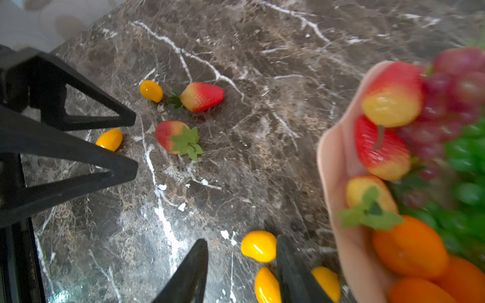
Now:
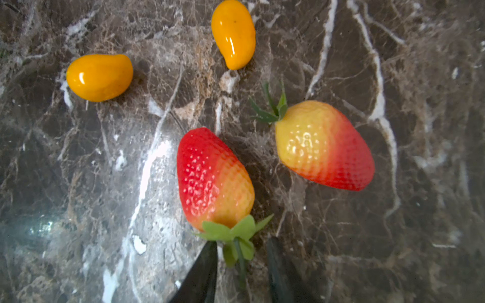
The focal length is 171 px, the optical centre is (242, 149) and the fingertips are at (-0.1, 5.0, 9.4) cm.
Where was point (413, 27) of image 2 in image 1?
[211, 46]
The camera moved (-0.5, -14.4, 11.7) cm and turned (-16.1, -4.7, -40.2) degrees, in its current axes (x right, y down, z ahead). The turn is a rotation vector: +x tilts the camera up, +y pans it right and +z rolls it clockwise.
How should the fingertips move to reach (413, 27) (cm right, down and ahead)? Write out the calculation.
Same point in image 1: (211, 46)
Lens distortion: small, but non-square pixels can throw off triangulation
Depth by eye ≈ 11.8 cm
Right of the camera ≈ 11.9 cm
Down from the camera ≈ -7.9 cm
Offset = (right, down, depth) - fingertips = (11.9, -7.9, 11.8) - (-0.1, 5.0, 9.4) = (12.0, -12.9, 2.4) cm
If I closed now, would that point be between the fingertips? no
